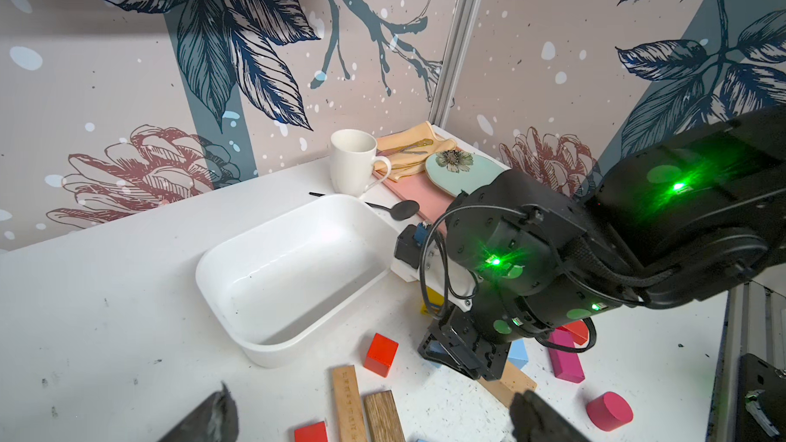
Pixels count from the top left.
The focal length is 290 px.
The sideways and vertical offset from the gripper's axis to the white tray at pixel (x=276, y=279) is 131 mm left and 142 mm down.
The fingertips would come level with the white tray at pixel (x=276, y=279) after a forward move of 275 mm.
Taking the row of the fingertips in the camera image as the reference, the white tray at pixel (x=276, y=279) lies above it.
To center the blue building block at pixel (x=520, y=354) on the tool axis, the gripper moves 177 mm right and 182 mm down.
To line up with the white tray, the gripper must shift left.
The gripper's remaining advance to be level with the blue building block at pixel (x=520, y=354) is 186 mm.
